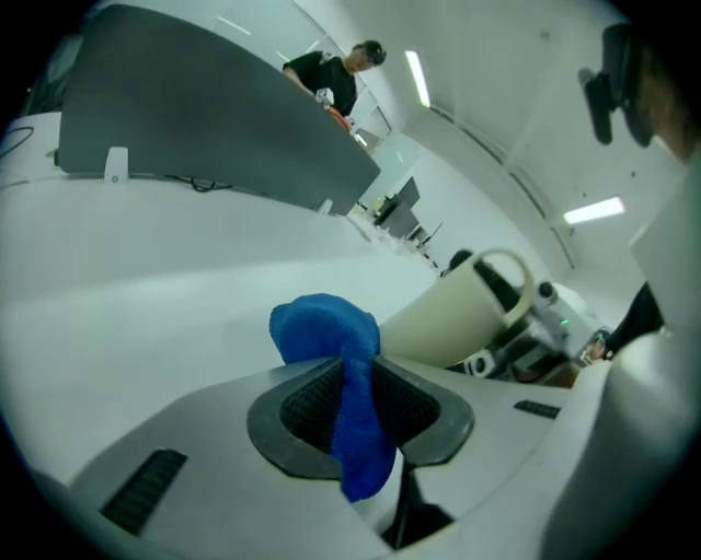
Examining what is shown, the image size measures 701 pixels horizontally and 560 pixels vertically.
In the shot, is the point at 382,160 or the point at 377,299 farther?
the point at 382,160

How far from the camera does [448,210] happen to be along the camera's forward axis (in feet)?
9.695

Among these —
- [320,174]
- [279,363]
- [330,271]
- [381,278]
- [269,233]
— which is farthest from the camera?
[381,278]

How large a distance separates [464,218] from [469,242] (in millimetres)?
497

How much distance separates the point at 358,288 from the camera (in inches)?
15.30

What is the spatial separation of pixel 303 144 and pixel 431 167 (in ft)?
12.260

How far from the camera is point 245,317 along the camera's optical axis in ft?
0.551

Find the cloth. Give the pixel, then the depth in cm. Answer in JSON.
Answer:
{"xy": [330, 334], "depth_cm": 9.9}

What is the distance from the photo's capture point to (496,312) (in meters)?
0.096

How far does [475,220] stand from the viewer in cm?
277.3

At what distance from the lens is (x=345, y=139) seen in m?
0.355

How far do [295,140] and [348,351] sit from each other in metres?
0.413

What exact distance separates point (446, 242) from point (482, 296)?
3592 mm

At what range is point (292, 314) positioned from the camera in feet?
0.344

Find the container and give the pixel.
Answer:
[456, 317]

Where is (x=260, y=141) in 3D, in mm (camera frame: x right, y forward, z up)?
(-180, 241, 269)

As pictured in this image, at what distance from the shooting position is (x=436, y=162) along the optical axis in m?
2.829

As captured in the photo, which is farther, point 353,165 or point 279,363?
point 353,165

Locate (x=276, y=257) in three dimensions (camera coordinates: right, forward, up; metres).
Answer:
(-0.130, 0.268, 0.037)
